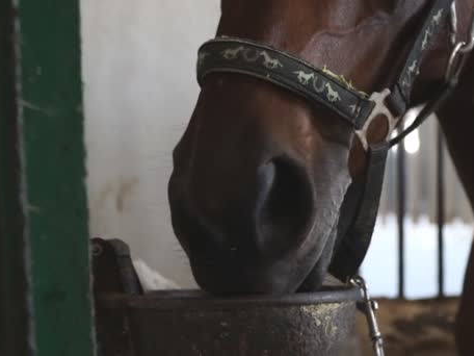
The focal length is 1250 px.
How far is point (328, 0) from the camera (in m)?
1.025
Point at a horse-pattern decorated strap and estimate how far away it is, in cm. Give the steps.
Location: (285, 75)
Opposite edges: (202, 46), (372, 108)
Span in the image = sqrt((372 - 202)**2 + (108 - 46)**2) = 181 px
Actual span ~ 14.8 cm
Depth = focal length * actual span / span in the image = 1250 * 14.8 / 181 = 102.2 cm
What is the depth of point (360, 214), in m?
1.137
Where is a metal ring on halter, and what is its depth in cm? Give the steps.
Location: (455, 62)
Opposite edges: (448, 82), (462, 42)
Span in the image = sqrt((462 - 448)**2 + (82 - 42)**2) = 42 px
Actual span ~ 3.9 cm
Depth = focal length * actual span / span in the image = 1250 * 3.9 / 42 = 116.1 cm
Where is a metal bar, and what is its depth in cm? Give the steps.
Location: (441, 210)
Opposite edges: (439, 127), (441, 296)
Span in the image = sqrt((441 - 439)**2 + (296 - 127)**2) = 169 px
Actual span ~ 32.2 cm
Depth = focal length * actual span / span in the image = 1250 * 32.2 / 169 = 238.2 cm
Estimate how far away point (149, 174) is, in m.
1.774
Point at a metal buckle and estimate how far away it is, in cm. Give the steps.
Location: (374, 115)
Opposite edges: (365, 151), (389, 90)
Span in the image = sqrt((389 - 365)**2 + (151 - 90)**2) = 66 px
Actual span ~ 5.7 cm
Depth = focal length * actual span / span in the image = 1250 * 5.7 / 66 = 108.0 cm
